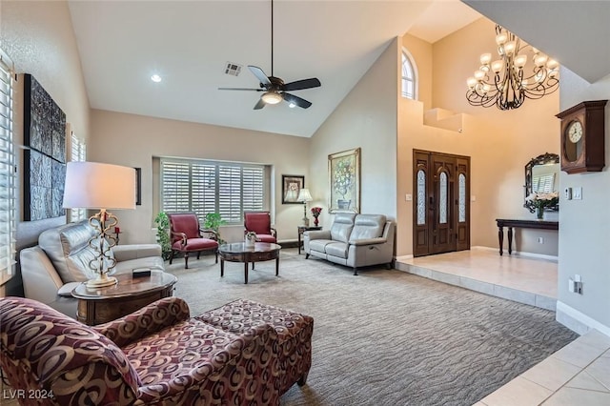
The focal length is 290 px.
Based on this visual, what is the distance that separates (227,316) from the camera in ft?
6.22

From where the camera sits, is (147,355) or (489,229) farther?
(489,229)

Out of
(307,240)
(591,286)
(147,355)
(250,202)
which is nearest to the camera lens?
(147,355)

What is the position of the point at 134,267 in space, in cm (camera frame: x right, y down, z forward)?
(-193, 73, 329)

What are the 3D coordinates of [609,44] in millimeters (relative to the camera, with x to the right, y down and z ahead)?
(2141, -1116, 2033)

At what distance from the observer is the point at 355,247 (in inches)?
192

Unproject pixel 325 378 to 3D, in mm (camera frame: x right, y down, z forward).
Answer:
(143, 1225, 2014)

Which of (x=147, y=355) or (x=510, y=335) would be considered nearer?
(x=147, y=355)

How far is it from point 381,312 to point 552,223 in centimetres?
382

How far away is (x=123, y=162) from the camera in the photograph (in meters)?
5.85

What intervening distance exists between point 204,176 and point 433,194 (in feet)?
16.7

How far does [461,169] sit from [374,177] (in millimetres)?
2053

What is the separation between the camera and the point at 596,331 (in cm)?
248

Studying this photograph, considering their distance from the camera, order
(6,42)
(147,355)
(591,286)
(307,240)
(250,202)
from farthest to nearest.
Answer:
(250,202) > (307,240) > (591,286) > (6,42) > (147,355)

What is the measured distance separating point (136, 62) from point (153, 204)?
9.31 feet

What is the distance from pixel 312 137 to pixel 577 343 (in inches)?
261

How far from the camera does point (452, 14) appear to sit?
6.10 meters

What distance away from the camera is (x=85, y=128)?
508 centimetres

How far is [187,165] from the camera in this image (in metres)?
6.62

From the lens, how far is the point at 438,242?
19.5 ft

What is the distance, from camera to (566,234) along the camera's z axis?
2.87 metres

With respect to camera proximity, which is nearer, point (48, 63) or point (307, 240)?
point (48, 63)

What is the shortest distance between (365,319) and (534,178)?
500cm
